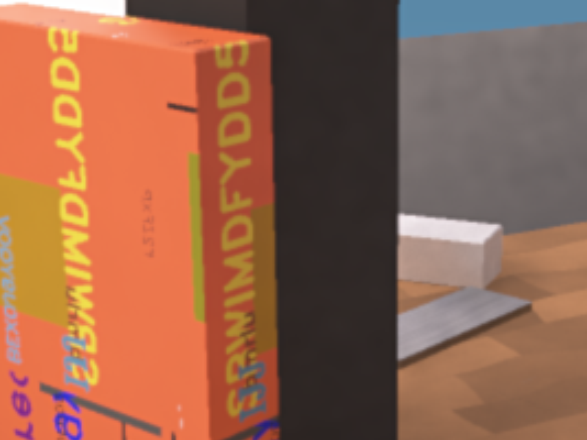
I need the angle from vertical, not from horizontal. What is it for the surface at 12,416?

0 degrees

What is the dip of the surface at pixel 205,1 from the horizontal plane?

90 degrees

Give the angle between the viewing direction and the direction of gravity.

74 degrees

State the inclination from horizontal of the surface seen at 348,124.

90 degrees

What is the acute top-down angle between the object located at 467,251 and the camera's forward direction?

65 degrees

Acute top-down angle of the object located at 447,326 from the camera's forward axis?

44 degrees

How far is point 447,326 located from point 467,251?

6 centimetres

